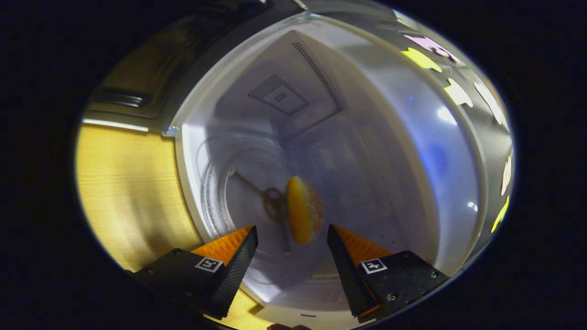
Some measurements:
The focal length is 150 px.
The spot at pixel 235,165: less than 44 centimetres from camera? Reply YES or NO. YES
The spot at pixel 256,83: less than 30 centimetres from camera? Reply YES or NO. YES
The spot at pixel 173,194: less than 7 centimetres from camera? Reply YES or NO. NO
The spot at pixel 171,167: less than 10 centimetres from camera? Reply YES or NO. NO
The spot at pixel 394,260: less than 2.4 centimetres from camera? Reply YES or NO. NO
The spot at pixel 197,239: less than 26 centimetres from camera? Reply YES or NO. YES
